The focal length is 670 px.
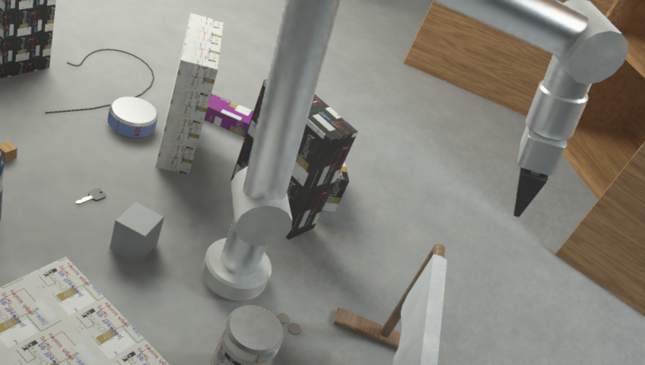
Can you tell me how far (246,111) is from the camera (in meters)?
1.305

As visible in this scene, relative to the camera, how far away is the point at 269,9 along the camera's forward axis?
5.766 ft

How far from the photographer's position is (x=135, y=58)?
1.375 meters

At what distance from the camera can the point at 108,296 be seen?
36.10 inches

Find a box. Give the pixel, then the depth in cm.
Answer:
(190,93), 105.5 cm

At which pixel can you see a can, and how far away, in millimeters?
(132, 117), 1172 millimeters

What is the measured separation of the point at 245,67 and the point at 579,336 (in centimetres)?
88.3

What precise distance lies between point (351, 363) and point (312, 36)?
49.0cm

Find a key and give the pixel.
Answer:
(93, 195)

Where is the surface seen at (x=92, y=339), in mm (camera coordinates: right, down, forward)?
(-276, 188, 798)

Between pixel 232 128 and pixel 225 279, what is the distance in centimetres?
41.0

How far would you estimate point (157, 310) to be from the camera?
3.041 feet

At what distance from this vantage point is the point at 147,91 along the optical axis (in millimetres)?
1303

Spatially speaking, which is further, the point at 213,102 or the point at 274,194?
the point at 213,102

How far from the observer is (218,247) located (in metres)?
1.007

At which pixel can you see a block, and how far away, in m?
[136,233], 0.943 m

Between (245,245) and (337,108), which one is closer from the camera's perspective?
(245,245)

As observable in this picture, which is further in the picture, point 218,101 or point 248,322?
point 218,101

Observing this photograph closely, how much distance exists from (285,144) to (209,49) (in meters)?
0.322

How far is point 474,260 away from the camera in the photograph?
1248 mm

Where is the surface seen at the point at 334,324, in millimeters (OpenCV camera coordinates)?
(18, 215, 1012)
